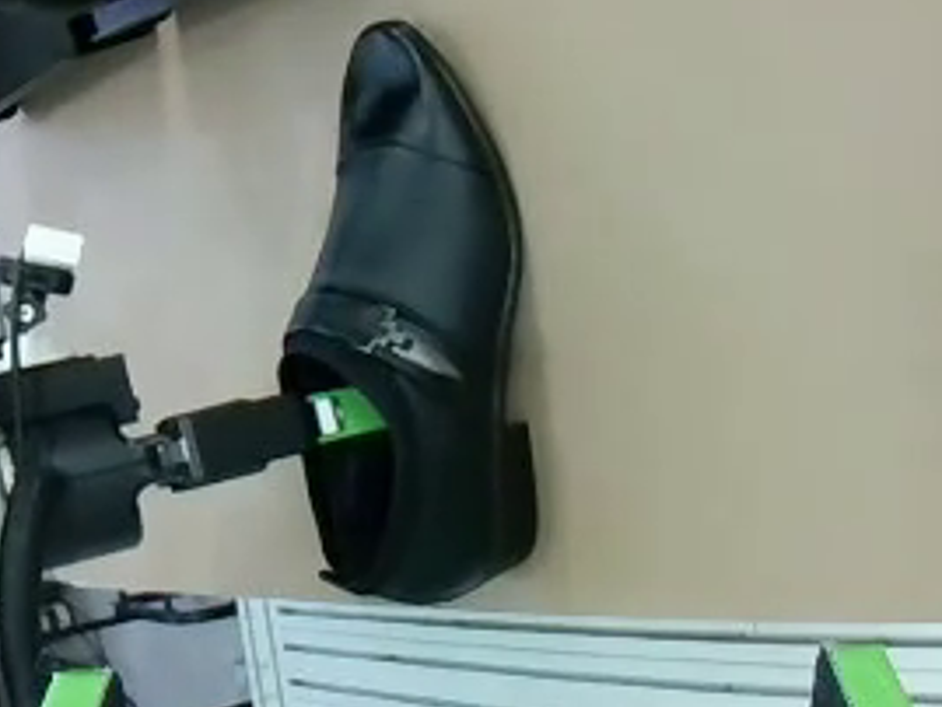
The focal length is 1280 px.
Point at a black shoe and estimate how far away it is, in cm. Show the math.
Position in the image: (425, 509)
Opposite edges: (384, 26), (417, 599)
Span in the image = sqrt((417 - 384)^2 + (599 - 26)^2) = 574 px
Physical span: about 26.8 cm
Distance = focal length * physical span / span in the image = 1280 * 26.8 / 574 = 59.8 cm
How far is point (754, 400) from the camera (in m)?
0.505
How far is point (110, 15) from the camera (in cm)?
72.9
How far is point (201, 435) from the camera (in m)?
0.550
